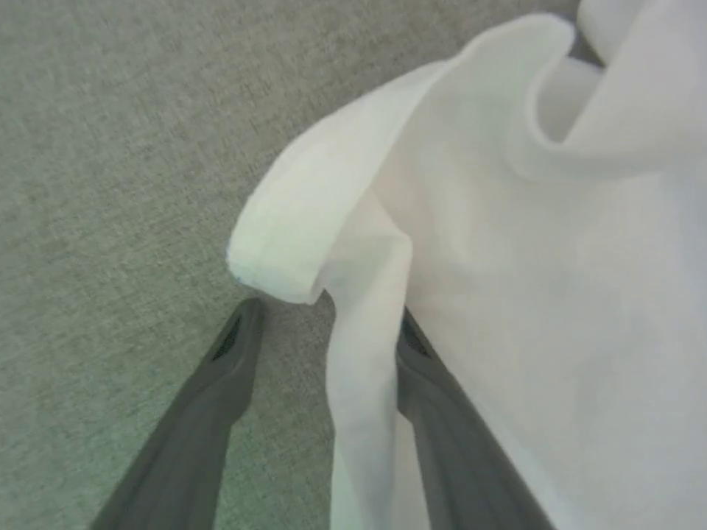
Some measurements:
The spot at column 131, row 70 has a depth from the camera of 3.8 in.
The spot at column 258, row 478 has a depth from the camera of 3.8 in.
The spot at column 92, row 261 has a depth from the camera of 3.7 in.
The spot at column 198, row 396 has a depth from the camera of 2.7 in.
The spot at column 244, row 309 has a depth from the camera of 3.6 in.
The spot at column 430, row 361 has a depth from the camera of 3.2 in.
